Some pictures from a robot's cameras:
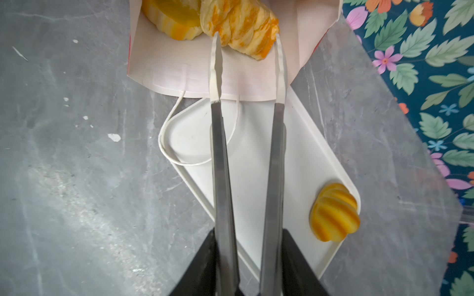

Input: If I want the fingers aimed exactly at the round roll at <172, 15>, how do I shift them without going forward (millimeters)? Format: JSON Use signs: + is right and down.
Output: {"right_mm": -90, "down_mm": -127}
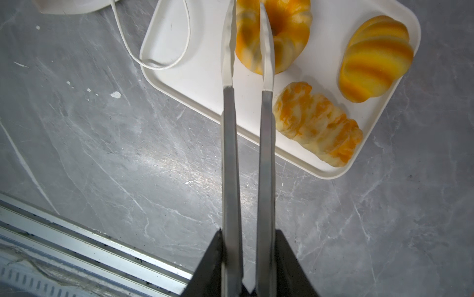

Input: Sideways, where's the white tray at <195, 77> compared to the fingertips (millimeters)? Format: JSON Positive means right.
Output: {"right_mm": -66}
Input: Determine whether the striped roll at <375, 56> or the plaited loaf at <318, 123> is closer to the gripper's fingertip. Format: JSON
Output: {"answer": "plaited loaf"}
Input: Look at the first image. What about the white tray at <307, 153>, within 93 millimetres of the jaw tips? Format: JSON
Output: {"answer": false}
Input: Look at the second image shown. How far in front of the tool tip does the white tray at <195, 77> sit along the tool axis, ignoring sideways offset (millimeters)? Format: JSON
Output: {"answer_mm": 171}
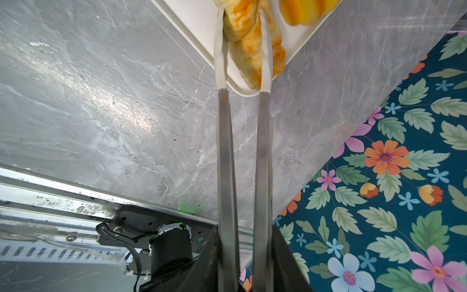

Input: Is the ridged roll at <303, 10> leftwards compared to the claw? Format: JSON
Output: {"answer": false}
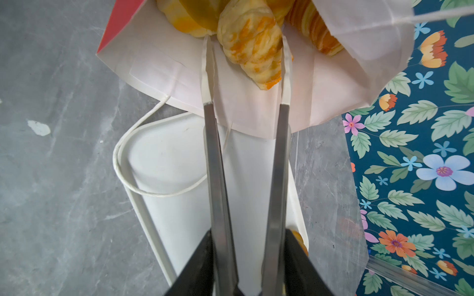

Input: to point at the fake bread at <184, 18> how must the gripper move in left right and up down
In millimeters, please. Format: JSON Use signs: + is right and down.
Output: {"right_mm": -55, "down_mm": -115}
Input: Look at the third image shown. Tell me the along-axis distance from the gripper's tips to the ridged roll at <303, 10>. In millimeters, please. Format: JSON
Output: {"answer_mm": 168}
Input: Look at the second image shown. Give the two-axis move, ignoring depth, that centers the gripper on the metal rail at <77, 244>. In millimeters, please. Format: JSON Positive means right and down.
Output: {"right_mm": -254, "down_mm": 151}
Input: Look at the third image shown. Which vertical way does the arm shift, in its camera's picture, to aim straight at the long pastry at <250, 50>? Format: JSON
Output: {"answer": "up"}
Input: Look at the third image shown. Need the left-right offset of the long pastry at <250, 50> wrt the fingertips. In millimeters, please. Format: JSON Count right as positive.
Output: {"right_mm": 8}
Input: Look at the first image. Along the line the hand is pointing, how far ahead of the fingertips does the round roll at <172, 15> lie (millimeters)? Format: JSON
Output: {"answer_mm": 185}
